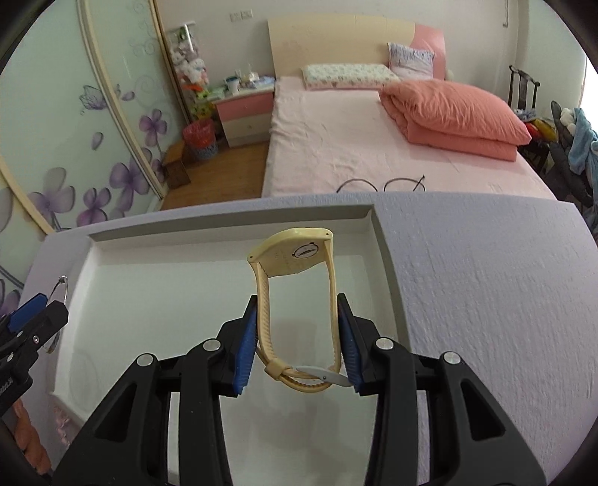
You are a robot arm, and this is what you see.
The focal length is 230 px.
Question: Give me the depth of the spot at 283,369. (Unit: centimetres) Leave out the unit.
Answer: 9.4

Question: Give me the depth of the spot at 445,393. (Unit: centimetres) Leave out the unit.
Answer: 4.8

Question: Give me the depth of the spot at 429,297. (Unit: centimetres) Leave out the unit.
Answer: 15.5

